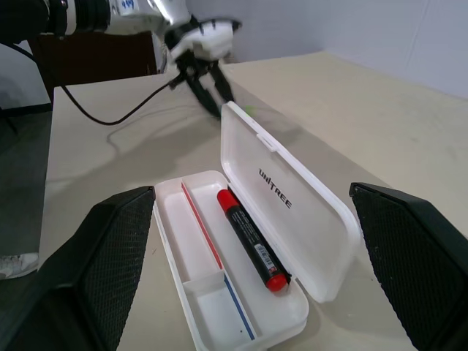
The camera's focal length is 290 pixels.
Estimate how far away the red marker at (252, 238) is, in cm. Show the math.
Physical size ≈ 2.0 cm
Opposite edges: (243, 245), (261, 233)
Apparent size = sqrt((261 - 243)^2 + (245 - 233)^2) = 22 px
Distance = focal length * physical size / apparent size = 290 * 2.0 / 22 = 26.4 cm
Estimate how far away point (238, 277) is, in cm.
24.4
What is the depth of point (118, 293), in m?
0.070
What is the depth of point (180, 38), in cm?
35.8
